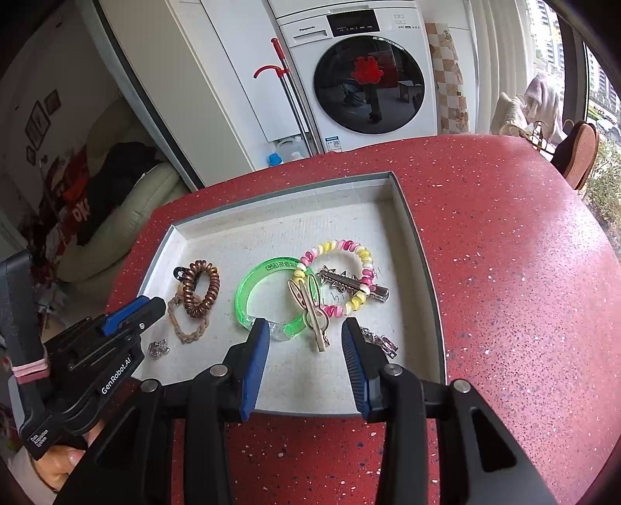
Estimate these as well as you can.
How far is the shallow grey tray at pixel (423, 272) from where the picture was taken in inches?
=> 6.0 inches
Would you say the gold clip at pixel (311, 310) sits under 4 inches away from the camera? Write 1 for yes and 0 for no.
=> 0
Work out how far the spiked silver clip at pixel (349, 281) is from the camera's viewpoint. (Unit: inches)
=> 7.3 inches
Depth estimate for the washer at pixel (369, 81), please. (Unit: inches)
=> 30.6 inches
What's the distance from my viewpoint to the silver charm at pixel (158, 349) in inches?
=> 8.5 inches
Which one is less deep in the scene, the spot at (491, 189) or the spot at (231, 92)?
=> The spot at (491, 189)
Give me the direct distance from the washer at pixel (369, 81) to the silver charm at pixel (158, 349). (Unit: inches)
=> 44.6 inches
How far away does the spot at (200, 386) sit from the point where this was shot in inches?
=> 2.6 inches
